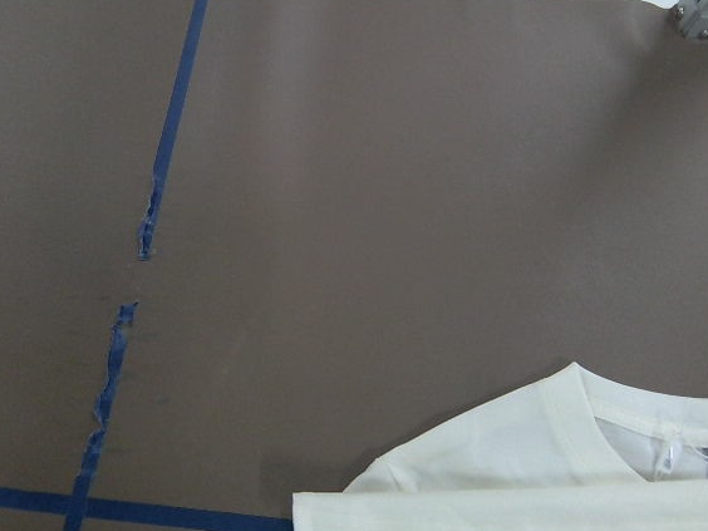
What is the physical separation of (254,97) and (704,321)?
0.33 m

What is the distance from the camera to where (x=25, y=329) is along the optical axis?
342mm

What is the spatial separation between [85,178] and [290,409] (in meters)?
0.20

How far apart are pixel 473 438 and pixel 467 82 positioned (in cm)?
25.2

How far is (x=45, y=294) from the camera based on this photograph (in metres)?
0.35

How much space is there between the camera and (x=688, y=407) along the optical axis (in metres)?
0.35

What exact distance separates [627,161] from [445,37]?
16.1 cm

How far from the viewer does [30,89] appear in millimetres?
401

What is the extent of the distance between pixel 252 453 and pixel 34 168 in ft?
0.77

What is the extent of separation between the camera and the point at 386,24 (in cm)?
44.3

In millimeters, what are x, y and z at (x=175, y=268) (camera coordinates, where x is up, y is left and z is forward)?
(-2, 112, 362)

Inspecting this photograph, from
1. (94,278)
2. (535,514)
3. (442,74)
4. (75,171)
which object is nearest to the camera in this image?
(535,514)

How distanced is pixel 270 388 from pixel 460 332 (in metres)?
0.12

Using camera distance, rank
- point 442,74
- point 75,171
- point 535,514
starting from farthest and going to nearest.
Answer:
point 442,74, point 75,171, point 535,514

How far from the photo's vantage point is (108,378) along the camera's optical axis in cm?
33.6

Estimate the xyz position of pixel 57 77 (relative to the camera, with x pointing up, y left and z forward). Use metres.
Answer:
(0.132, 0.208, 0.406)

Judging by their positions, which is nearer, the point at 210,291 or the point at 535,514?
the point at 535,514

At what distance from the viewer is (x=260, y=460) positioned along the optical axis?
1.069 ft

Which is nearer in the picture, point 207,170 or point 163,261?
point 163,261

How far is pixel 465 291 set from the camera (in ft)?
1.21

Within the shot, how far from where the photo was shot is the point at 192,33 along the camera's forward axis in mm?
427

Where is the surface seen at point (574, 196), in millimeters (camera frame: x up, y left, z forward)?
(47, -150, 401)

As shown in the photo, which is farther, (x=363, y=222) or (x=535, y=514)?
(x=363, y=222)
